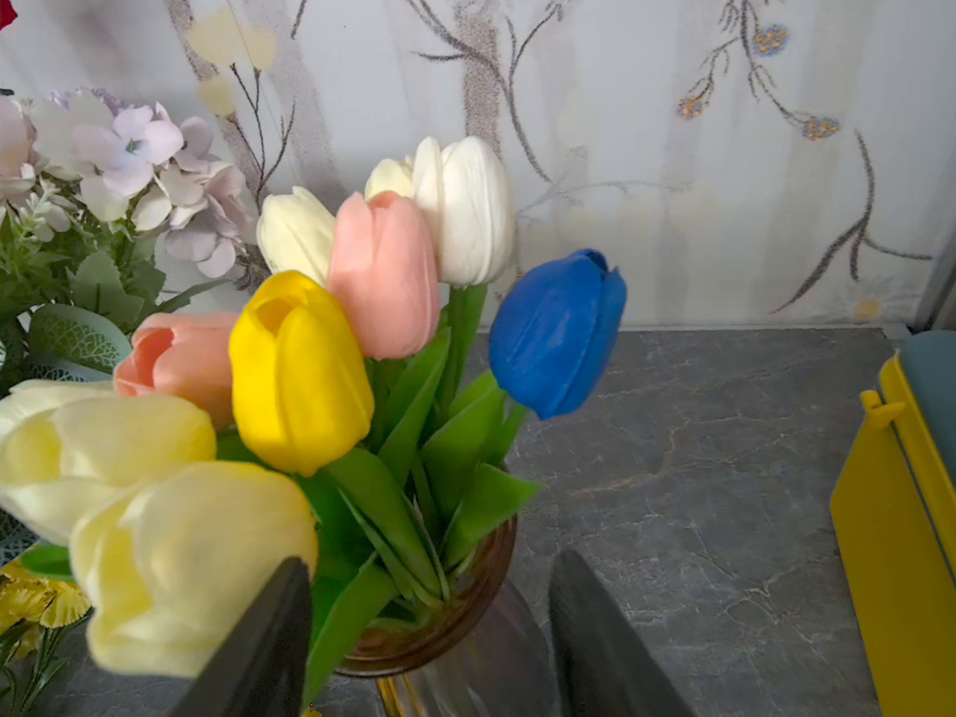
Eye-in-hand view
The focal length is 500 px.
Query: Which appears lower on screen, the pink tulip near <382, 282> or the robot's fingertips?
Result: In the picture, the robot's fingertips appear lower than the pink tulip near <382, 282>.
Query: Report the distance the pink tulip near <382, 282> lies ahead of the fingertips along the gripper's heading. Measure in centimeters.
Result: Looks like 6.1 cm.
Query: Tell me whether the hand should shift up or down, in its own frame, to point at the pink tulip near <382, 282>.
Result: Move up.
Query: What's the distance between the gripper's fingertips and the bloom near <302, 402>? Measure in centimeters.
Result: About 4.4 cm from the bloom near <302, 402>.
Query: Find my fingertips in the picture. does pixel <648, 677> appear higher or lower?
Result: In the picture, pixel <648, 677> appears lower than the fingertips.
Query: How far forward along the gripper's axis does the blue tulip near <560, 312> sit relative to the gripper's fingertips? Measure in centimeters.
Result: About 5.2 cm, forward only.
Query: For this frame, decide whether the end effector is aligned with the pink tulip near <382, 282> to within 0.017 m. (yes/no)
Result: No.
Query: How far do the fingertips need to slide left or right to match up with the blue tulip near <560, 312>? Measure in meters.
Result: Estimate: 0.035 m to the right.
